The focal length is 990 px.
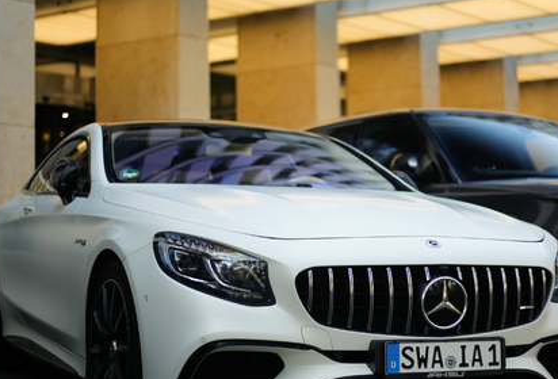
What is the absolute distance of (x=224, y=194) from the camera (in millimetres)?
4522

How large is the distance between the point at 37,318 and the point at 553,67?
2534cm

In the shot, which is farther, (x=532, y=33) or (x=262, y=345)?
(x=532, y=33)

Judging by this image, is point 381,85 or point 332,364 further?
point 381,85

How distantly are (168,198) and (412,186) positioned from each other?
173cm

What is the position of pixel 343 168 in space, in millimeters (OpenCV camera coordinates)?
(362, -118, 5573)

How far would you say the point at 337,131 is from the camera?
8.41 metres

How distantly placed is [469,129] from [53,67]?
18.4 meters

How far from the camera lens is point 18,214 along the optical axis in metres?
6.16

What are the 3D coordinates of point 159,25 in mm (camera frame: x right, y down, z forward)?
(-2110, -2903, 17697)

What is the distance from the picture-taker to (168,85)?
56.9 feet

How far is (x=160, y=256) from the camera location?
155 inches

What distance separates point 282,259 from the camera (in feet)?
12.4

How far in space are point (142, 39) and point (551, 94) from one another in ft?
58.8

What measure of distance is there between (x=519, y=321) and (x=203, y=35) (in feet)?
47.5

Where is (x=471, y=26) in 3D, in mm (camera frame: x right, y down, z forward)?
(4603, -3895, 23550)

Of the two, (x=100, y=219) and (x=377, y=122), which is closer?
(x=100, y=219)

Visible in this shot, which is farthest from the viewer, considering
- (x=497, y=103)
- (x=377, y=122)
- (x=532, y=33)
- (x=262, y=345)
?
(x=497, y=103)

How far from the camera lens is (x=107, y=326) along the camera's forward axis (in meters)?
4.38

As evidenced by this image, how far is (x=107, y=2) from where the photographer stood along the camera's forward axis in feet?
60.9

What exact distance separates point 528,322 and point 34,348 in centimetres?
285

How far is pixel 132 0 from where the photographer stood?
1807cm

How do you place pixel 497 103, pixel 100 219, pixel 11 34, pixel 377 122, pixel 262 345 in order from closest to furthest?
pixel 262 345, pixel 100 219, pixel 377 122, pixel 11 34, pixel 497 103
